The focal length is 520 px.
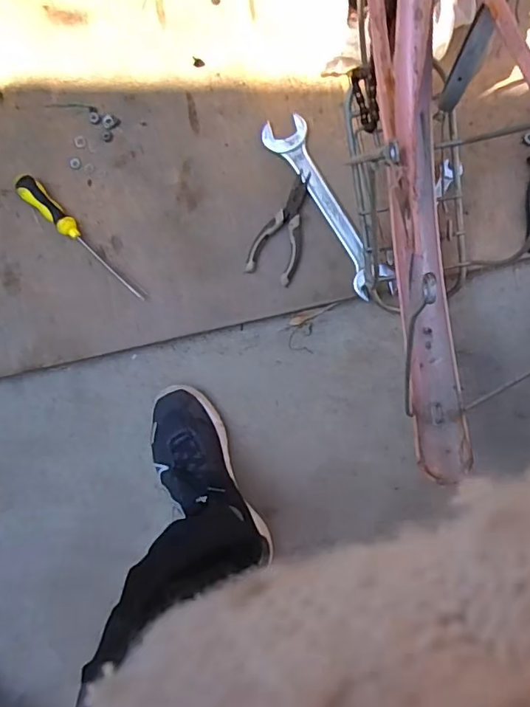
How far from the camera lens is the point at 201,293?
2.414ft

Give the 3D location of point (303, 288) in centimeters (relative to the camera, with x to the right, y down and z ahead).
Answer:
(5.2, -9.0, 71.0)

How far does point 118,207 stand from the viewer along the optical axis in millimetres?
739

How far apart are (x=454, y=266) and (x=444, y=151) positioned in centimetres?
14.1

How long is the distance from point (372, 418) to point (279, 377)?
0.143 metres

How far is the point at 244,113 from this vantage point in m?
0.723

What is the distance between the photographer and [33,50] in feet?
2.483

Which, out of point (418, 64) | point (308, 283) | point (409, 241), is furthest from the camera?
point (308, 283)

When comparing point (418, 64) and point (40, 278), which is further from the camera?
point (40, 278)

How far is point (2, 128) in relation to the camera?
0.760 m

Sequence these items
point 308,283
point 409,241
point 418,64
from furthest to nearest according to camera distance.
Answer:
point 308,283
point 409,241
point 418,64

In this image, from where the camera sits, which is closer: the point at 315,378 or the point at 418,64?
the point at 418,64

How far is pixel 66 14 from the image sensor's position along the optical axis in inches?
29.62

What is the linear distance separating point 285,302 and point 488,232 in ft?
0.936

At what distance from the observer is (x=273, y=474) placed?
2.355 ft

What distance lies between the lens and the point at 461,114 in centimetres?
69.9

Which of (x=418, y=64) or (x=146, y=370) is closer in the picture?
(x=418, y=64)

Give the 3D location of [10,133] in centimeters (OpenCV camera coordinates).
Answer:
(-37.2, -32.2, 75.5)

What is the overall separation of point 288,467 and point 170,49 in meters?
0.617

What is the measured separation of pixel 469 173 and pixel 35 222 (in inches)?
23.86

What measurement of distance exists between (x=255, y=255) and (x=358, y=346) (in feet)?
0.630

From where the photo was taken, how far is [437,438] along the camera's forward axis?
22.27 inches

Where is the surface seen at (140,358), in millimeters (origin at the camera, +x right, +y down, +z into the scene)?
(-181, 7, 749)
